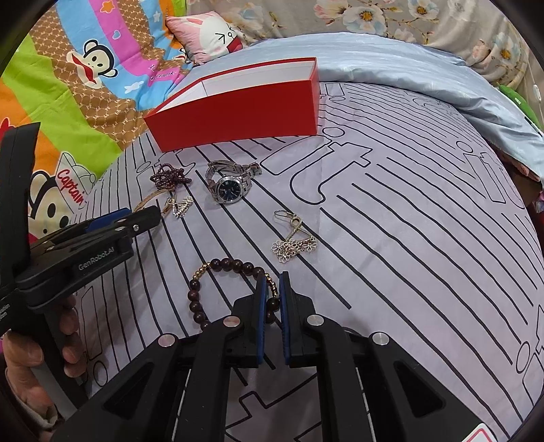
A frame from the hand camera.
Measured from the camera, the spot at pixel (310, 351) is 6.5 cm away.
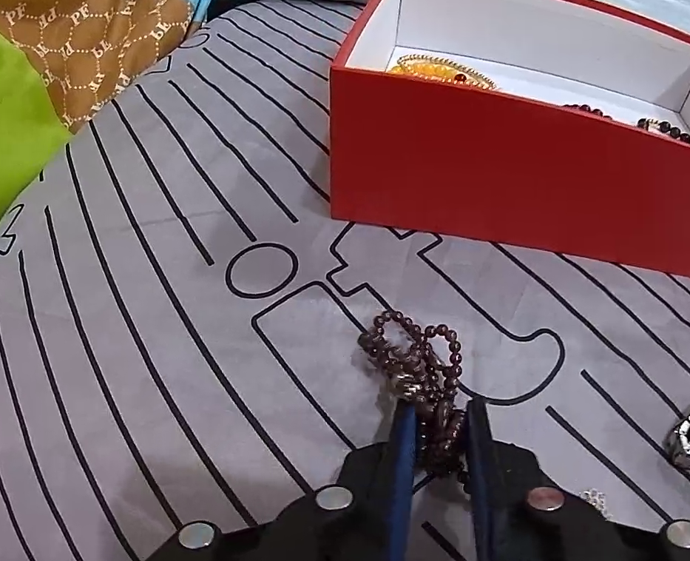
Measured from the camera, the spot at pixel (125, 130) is 22.0 cm away.
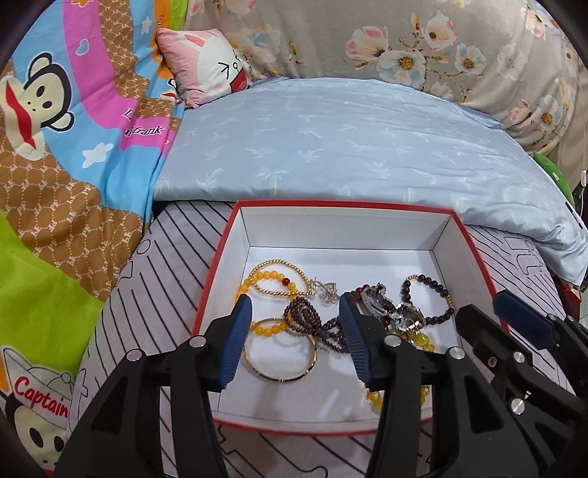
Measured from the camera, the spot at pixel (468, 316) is 8.7 cm away.
